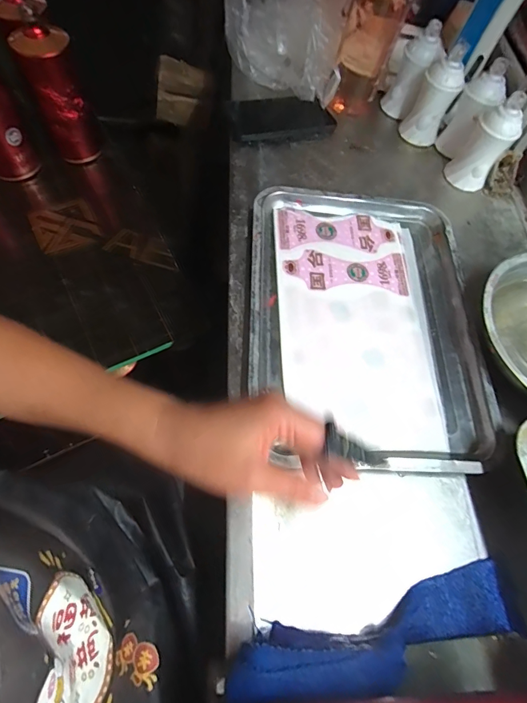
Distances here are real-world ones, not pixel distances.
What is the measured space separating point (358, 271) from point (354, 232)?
0.06m

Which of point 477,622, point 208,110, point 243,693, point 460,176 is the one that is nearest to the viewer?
point 243,693

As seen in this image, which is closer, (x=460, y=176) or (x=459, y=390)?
(x=459, y=390)

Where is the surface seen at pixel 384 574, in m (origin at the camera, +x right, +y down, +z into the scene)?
(0.109, 0.201, 0.346)

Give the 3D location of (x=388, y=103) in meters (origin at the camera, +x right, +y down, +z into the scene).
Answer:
(0.201, -0.398, 0.614)

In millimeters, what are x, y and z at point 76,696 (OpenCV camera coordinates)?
(-114, 211, 234)

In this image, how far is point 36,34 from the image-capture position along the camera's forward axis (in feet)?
1.75

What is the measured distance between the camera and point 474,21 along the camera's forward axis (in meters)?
0.62

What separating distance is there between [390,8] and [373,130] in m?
0.14

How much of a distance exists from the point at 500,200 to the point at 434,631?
0.56 meters

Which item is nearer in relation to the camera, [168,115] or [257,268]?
[257,268]

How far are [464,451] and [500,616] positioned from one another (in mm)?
139

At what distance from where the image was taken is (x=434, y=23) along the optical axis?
530 mm

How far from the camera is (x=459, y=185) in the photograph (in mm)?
558

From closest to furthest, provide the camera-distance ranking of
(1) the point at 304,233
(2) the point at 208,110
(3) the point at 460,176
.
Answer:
1. (1) the point at 304,233
2. (3) the point at 460,176
3. (2) the point at 208,110

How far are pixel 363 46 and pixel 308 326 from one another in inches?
16.87

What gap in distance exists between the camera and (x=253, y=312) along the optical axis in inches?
15.92

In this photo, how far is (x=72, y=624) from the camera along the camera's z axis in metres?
0.25

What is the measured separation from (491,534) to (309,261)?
13.35 inches

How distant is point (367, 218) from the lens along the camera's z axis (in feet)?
1.65

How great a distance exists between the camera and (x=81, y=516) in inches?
13.10

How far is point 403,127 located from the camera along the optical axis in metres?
0.59

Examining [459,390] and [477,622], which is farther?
[459,390]
